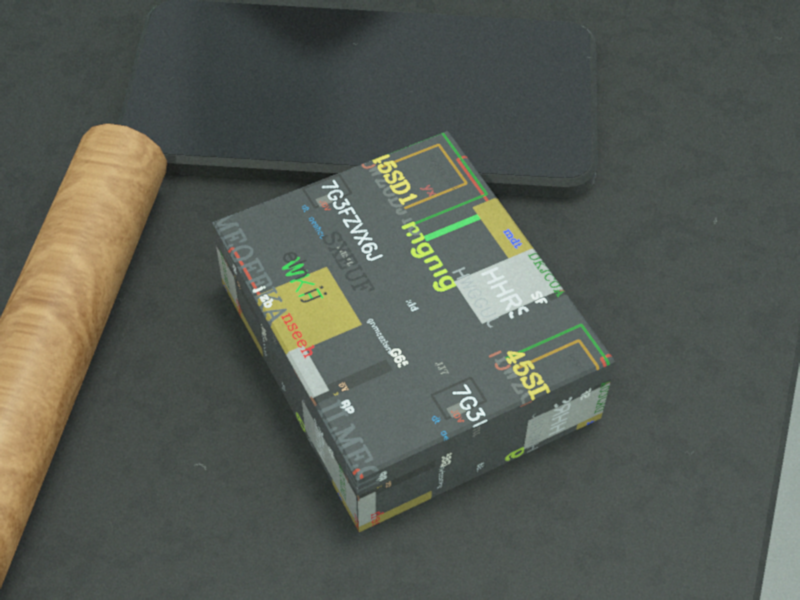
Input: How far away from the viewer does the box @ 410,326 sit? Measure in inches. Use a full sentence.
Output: In this image, the depth of the box @ 410,326 is roughly 12.9in.
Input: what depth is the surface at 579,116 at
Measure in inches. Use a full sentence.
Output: In camera coordinates, the surface at 579,116 has a depth of 15.6in.
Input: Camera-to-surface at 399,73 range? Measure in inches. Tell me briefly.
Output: The surface at 399,73 appears at a camera distance of 16.0in.
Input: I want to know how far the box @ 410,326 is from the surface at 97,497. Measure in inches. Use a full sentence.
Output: Taking depth into account, the box @ 410,326 and the surface at 97,497 are 3.5in apart.
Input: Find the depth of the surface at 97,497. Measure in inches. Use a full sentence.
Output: The distance between the lens and the surface at 97,497 is 13.1in.
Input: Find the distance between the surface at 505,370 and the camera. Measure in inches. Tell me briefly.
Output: From the lens, the surface at 505,370 is about 12.6in away.
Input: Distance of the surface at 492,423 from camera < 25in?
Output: Yep.
